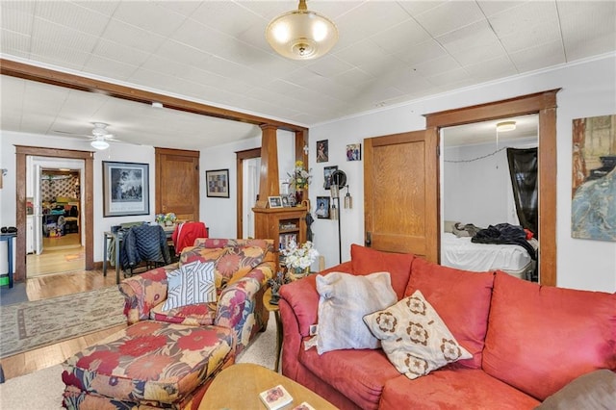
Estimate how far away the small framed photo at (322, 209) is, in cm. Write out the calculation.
Endpoints: (323, 196), (323, 219)
Physical size ≈ 33.6 cm
Size in the image = 219 − 196 = 23 px
Focal length ≈ 290 px
Depth = focal length × physical size ÷ size in the image = 290 × 33.6 ÷ 23 = 423.7 cm
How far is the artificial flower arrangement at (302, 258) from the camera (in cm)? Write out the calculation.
Endpoints: (281, 254), (319, 254)
Physical size ≈ 33.0 cm
Size in the image = 319 − 281 = 38 px
Depth = focal length × physical size ÷ size in the image = 290 × 33.0 ÷ 38 = 251.8 cm
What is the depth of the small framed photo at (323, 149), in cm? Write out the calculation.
Endpoints: (322, 139), (322, 162)
Physical size ≈ 33.8 cm
Size in the image = 162 − 139 = 23 px
Depth = focal length × physical size ÷ size in the image = 290 × 33.8 ÷ 23 = 426.2 cm
